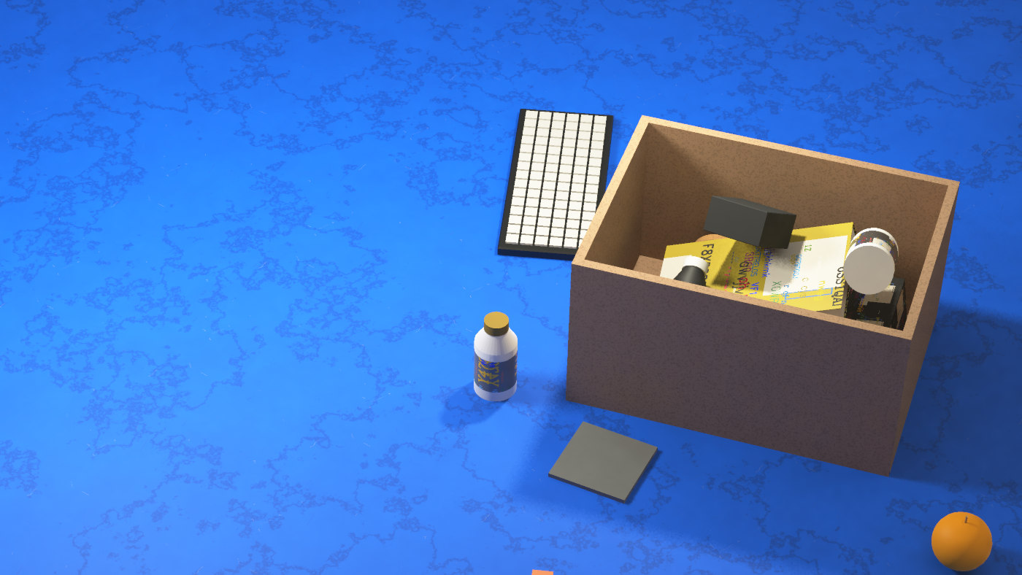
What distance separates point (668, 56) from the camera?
3.59 m

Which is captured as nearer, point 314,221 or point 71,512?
point 71,512

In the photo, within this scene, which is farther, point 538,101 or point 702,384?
point 538,101

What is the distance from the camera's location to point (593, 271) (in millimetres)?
2905

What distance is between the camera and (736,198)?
305.3 centimetres

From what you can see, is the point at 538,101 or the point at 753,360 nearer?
the point at 753,360

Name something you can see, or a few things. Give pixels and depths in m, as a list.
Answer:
- bottle (496,359): 3.003 m

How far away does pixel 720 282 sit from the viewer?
3037 mm

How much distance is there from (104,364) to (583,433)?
0.60m

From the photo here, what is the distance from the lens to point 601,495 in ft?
9.62

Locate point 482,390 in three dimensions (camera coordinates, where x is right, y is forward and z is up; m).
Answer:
(-0.034, 3.044, -0.125)

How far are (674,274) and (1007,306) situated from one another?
44.9 cm

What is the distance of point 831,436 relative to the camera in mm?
2952

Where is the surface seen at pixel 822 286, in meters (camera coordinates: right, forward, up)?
(0.369, 2.970, 0.001)

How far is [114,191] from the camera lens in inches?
131.49

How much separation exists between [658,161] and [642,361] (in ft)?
0.99

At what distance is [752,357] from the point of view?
114.66 inches

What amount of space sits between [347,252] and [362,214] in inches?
3.11
